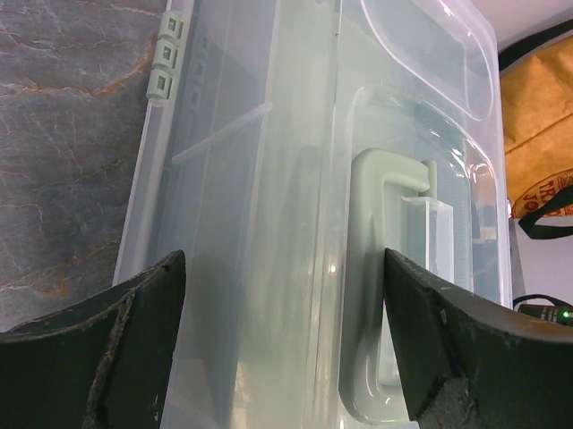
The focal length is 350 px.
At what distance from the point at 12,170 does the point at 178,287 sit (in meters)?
0.193

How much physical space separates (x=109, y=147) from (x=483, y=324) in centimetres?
28.9

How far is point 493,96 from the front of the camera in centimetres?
24.2

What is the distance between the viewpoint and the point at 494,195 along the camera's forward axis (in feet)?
0.721

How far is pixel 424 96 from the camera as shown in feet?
0.638

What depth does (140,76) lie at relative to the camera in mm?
302

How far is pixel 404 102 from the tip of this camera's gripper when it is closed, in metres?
0.105

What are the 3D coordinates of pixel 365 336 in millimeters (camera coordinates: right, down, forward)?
(27, 45, 129)

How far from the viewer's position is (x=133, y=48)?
0.302 m

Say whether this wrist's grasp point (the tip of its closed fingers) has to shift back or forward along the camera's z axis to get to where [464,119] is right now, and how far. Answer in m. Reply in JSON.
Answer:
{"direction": "forward", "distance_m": 0.065}

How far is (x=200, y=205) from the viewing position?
148mm

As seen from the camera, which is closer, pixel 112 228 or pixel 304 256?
pixel 304 256

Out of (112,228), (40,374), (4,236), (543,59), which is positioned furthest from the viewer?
(543,59)

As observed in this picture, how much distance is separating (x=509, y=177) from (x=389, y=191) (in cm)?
55.7

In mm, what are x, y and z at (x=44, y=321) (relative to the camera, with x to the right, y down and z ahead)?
(-58, 25, 81)

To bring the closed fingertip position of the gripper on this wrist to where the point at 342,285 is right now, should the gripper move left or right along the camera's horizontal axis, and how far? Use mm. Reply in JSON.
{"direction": "right", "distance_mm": 20}

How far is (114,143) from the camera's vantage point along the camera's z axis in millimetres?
282

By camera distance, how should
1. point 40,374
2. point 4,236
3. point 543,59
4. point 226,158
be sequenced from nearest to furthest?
point 40,374 < point 226,158 < point 4,236 < point 543,59

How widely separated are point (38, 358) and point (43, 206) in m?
0.233

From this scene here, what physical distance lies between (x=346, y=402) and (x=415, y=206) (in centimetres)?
8.9

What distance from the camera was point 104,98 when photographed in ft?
0.922

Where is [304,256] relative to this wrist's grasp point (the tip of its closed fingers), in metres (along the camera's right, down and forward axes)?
(0.006, -0.006, -0.030)

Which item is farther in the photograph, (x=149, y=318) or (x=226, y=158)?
(x=226, y=158)

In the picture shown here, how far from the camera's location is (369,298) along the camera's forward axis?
0.134 metres

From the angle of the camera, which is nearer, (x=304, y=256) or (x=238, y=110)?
(x=304, y=256)

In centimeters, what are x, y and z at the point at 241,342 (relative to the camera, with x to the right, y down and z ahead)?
(-1.6, 3.9, 10.7)

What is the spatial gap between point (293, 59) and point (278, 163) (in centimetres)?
4.4
